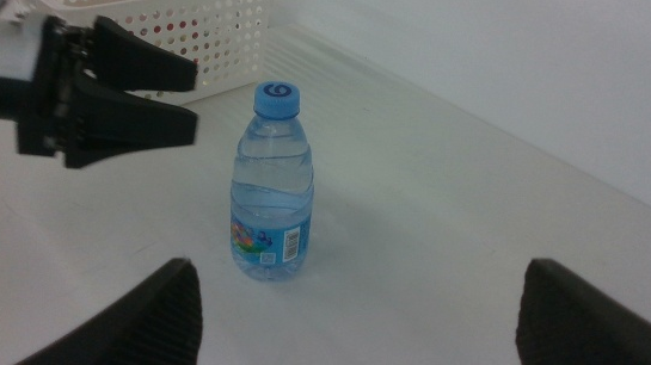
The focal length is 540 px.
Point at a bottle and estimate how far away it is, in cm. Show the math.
Pixel: (272, 186)
Endpoints: (232, 180), (312, 180)
Size in pixels = 312 - 232 = 80 px
Actual size: about 5.8 cm
Depth = focal length * actual size / size in pixels = 540 * 5.8 / 80 = 39.1 cm
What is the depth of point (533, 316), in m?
0.111
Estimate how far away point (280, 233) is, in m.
0.403
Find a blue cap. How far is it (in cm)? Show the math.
Pixel: (278, 97)
Endpoints: (255, 100), (299, 100)
Size in pixels = 299 - 255 = 44 px
Actual size: about 3.0 cm
Depth = focal length * actual size / size in pixels = 540 * 3.0 / 44 = 36.8 cm
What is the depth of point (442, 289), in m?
0.462
